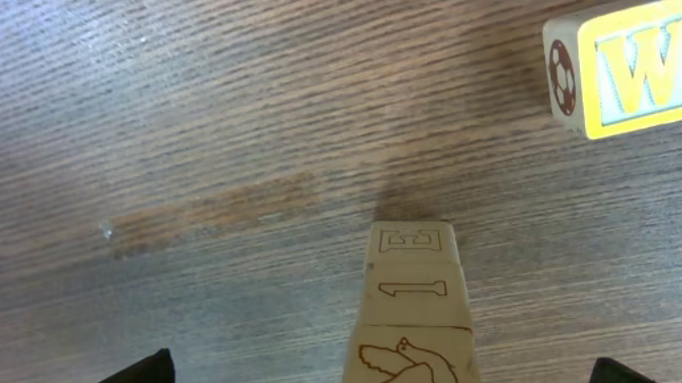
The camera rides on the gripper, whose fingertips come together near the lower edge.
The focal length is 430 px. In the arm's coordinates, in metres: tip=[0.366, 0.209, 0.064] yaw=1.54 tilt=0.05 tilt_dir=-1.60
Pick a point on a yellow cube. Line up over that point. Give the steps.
Yellow cube: at (628, 49)
Going straight down, the gripper lands at: (379, 378)
Error right in the image ≈ 0.058 m
Error up in the image ≈ 0.066 m
Image right, in the arm's axes = (cos(yaw), sin(yaw)) = (cos(1.54), sin(1.54)) = (0.031, 1.000)
Image up, in the arm's axes = (-sin(yaw), cos(yaw)) = (-1.000, 0.031)
Move = error right * image right + error up * image up = 0.058 * (0.031, 1.000) + 0.066 * (-1.000, 0.031) = (-0.064, 0.060) m
Target = tip + move = (0.366, 0.209) + (-0.064, 0.060) = (0.302, 0.269) m
Length of the move = sqrt((-0.064)^2 + 0.060^2) = 0.088 m
Lined up before moving (within 0.02 m)? 0.088 >= 0.02, so no
